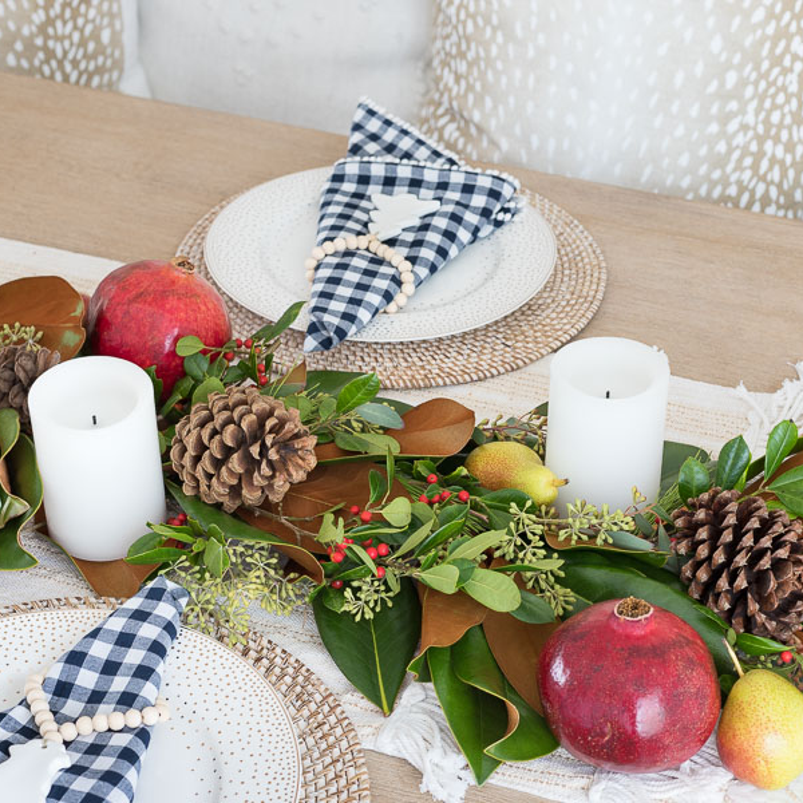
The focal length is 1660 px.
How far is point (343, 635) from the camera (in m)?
0.995
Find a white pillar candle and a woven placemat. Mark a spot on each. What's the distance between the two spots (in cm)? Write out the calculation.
White pillar candle: at (98, 454), depth ≈ 97.7 cm
Woven placemat: at (467, 347), depth ≈ 125.3 cm
Offset across the image ≈ 22.5 cm
Depth offset = 125.3 − 97.7 = 27.6 cm
Straight-line distance = √(offset across the image² + depth offset²) = √(22.5² + 27.6²) = 35.6 cm
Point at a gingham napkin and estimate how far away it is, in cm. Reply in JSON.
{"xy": [419, 242], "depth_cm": 129.4}
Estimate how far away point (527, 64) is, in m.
1.689
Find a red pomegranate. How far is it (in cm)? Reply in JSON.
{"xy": [629, 687], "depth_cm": 89.0}
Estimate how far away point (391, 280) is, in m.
1.261
